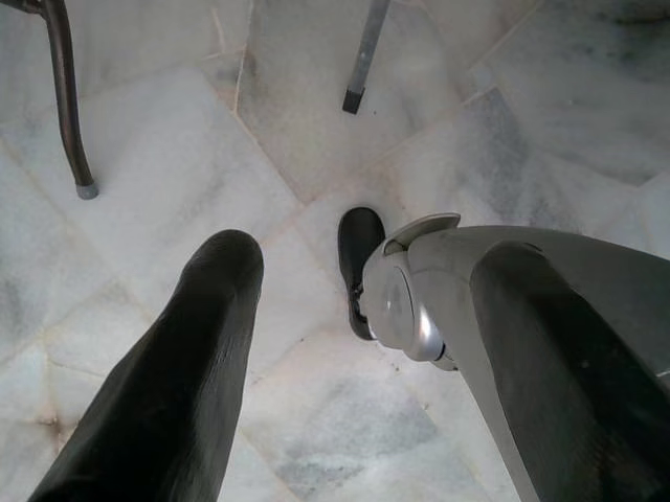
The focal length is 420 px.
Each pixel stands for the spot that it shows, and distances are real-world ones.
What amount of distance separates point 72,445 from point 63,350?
0.654 metres

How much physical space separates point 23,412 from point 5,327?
0.125 m

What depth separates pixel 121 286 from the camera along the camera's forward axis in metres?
0.586

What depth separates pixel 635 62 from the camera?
0.587 meters

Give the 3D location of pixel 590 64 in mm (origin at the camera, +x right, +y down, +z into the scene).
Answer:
(351, -264, 585)

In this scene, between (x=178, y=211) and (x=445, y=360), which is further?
(x=178, y=211)

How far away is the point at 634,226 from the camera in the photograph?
24.00 inches

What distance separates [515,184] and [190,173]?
0.455m

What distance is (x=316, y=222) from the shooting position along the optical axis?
1.934 ft

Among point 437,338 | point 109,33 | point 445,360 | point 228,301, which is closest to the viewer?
point 228,301

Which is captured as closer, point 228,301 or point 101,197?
point 228,301

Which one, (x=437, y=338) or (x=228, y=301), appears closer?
(x=228, y=301)

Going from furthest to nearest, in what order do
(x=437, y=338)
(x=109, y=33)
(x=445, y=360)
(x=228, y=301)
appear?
(x=109, y=33) → (x=445, y=360) → (x=437, y=338) → (x=228, y=301)

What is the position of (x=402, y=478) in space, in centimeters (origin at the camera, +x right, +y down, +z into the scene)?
(9.5, 33.9, 62.9)

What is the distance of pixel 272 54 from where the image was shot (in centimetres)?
56.3

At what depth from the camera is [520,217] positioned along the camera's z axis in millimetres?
601

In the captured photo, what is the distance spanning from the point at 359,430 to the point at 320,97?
0.478 m

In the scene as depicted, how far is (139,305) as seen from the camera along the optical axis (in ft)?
1.936

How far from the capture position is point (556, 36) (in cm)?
58.0

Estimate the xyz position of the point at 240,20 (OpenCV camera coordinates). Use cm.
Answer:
(-13.2, -31.0, 55.6)

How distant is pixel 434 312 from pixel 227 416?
0.600 ft

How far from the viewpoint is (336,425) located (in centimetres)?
61.8

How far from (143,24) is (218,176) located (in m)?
0.220
